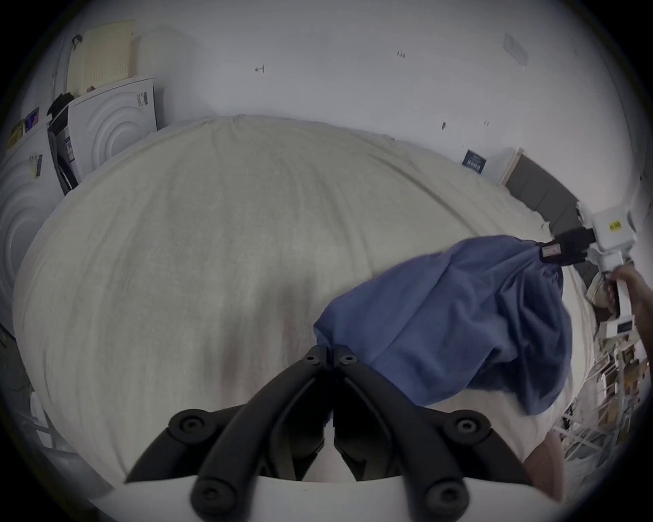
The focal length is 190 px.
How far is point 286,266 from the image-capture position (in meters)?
0.18

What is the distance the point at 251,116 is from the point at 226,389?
3.275 ft

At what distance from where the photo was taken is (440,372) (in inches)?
5.11

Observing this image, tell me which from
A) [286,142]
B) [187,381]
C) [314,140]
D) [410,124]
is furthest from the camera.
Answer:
[410,124]

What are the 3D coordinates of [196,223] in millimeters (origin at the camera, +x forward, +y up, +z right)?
(195, 46, -156)

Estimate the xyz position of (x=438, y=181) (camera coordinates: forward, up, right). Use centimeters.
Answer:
(44.2, 21.6, 30.1)

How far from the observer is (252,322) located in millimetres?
142

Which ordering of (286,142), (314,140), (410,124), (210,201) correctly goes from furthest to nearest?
(410,124) > (314,140) > (286,142) > (210,201)

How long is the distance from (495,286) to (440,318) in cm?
12.7

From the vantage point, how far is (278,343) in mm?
136

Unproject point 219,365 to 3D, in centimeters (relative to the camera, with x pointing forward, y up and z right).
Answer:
(11.5, -7.6, -7.9)

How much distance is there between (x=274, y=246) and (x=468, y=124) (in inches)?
49.22

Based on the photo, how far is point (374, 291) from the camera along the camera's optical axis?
160mm

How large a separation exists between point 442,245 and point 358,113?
0.87 metres

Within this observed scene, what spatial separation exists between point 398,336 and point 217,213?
23.8 cm

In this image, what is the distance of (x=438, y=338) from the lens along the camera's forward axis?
0.506ft

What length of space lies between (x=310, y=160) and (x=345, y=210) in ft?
0.56

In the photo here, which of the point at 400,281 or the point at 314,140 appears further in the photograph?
the point at 314,140

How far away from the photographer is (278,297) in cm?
16.1

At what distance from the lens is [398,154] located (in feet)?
1.78

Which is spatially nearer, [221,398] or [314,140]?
[221,398]

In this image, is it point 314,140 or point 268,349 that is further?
point 314,140

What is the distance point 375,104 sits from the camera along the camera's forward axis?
2.380 feet
